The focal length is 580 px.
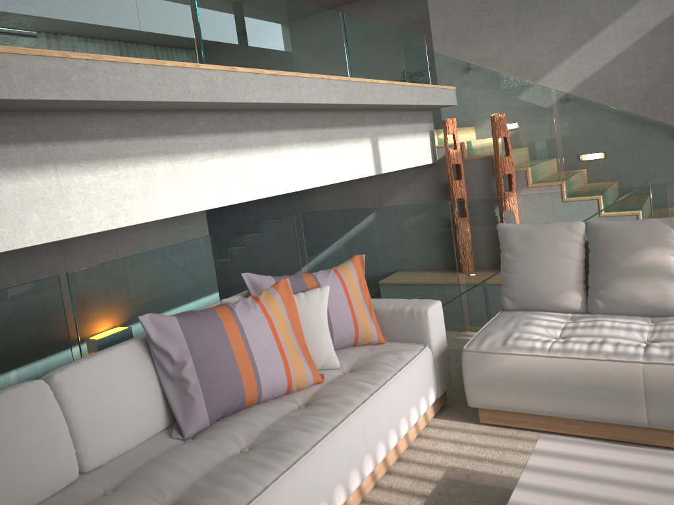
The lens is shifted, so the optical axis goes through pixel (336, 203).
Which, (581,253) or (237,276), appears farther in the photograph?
(237,276)

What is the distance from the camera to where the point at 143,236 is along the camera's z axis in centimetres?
502

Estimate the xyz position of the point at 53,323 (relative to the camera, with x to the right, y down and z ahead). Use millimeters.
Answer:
(-1492, 633, 3063)

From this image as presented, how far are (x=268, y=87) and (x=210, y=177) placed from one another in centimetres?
64

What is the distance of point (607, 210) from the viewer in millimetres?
3669

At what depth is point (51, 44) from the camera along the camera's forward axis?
8.29ft

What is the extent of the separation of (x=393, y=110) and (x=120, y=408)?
393 cm

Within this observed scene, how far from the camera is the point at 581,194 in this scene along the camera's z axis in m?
3.74

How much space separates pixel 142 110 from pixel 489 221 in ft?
7.93

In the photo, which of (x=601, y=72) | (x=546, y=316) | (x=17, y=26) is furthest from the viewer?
(x=601, y=72)

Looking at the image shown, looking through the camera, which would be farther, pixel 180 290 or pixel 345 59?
pixel 345 59

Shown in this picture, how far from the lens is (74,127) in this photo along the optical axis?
106 inches

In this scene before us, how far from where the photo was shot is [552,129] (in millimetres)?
5790

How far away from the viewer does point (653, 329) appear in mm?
2736

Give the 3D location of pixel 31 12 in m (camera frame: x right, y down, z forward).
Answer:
(-1.29, -0.81, 2.46)

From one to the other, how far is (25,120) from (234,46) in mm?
1404

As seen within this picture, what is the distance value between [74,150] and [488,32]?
19.3 ft

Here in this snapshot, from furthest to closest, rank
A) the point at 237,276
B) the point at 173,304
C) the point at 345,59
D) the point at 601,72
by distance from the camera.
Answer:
the point at 601,72, the point at 345,59, the point at 237,276, the point at 173,304

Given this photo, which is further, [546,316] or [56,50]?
[546,316]

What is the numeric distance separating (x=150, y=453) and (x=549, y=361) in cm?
172

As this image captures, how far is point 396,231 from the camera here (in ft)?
14.7

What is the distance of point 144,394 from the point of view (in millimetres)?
2333

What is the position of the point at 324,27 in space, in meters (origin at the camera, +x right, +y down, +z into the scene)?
(-0.09, -1.34, 4.43)
